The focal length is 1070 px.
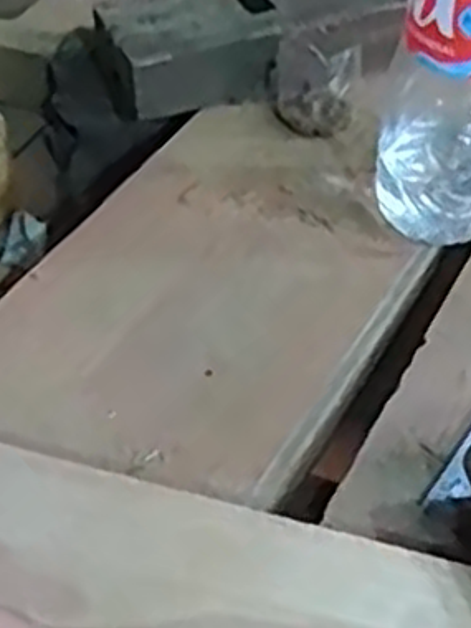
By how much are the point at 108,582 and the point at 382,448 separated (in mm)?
151

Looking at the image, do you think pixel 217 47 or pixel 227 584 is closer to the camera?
pixel 227 584

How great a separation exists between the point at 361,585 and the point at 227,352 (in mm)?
165

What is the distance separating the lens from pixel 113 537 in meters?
0.46

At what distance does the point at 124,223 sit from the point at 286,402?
16.7cm

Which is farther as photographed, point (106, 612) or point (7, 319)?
point (7, 319)

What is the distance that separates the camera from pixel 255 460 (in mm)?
516

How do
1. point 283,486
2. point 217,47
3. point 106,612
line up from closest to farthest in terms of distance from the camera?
point 106,612
point 283,486
point 217,47

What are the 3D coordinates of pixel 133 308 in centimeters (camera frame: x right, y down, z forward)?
(-5.5, -0.3, 59.0)

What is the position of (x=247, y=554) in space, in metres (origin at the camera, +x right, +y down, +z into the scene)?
(0.005, 0.101, 0.448)

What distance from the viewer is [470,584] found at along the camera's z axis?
1.465 ft

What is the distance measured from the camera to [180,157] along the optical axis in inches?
27.23

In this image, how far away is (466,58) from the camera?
1.726 ft

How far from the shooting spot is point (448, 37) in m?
0.52

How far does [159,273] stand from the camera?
60.5cm

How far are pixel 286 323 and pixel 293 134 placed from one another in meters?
0.17

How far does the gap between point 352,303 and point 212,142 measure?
0.17 m

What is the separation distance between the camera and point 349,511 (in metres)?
0.49

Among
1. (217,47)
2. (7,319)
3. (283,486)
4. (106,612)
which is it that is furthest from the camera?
(217,47)

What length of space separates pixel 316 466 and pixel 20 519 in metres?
0.16

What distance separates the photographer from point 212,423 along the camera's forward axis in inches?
21.15

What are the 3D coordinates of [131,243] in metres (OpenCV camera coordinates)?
(-0.060, -0.041, 0.624)

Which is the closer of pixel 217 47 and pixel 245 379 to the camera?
pixel 245 379
